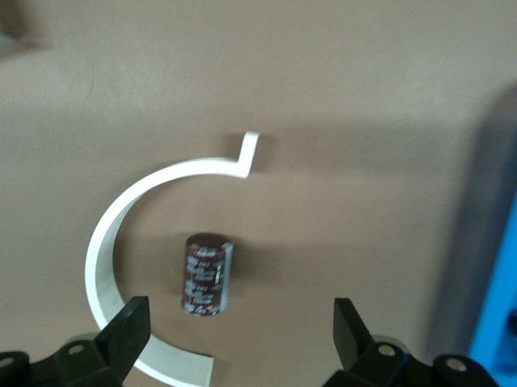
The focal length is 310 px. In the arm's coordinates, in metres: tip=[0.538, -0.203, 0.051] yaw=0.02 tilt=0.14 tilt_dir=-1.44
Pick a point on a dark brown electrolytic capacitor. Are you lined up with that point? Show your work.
Dark brown electrolytic capacitor: pixel (206, 274)
Spot straight below the gripper: (245, 266)
Error right in the image: about -0.023 m
Error up in the image: about 0.008 m, ignoring height (the point only appears below the landing spot because of the viewpoint)
Image right, in the arm's axes = (cos(yaw), sin(yaw)) = (cos(0.02), sin(0.02)) = (1.000, 0.020)
Image up, in the arm's axes = (-sin(yaw), cos(yaw)) = (-0.020, 1.000)
Move = error right * image right + error up * image up = -0.023 * (1.000, 0.020) + 0.008 * (-0.020, 1.000) = (-0.023, 0.008) m
New position = tip + move = (0.538, -0.203) + (-0.023, 0.008) = (0.515, -0.195) m
Length of the move = sqrt((-0.023)^2 + 0.008^2) = 0.024 m
Lined up (within 0.02 m)? 0.024 >= 0.02, so no
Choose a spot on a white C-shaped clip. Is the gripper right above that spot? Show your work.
White C-shaped clip: pixel (109, 234)
Spot straight below the gripper: (245, 266)
Error right in the image: about -0.082 m
Error up in the image: about 0.034 m
Image right, in the arm's axes = (cos(yaw), sin(yaw)) = (cos(0.02), sin(0.02)) = (1.000, 0.020)
Image up, in the arm's axes = (-sin(yaw), cos(yaw)) = (-0.020, 1.000)
Move = error right * image right + error up * image up = -0.082 * (1.000, 0.020) + 0.034 * (-0.020, 1.000) = (-0.083, 0.032) m
New position = tip + move = (0.538, -0.203) + (-0.083, 0.032) = (0.455, -0.171) m
Length of the move = sqrt((-0.083)^2 + 0.032^2) = 0.089 m
Lined up (within 0.02 m)? 0.089 >= 0.02, so no
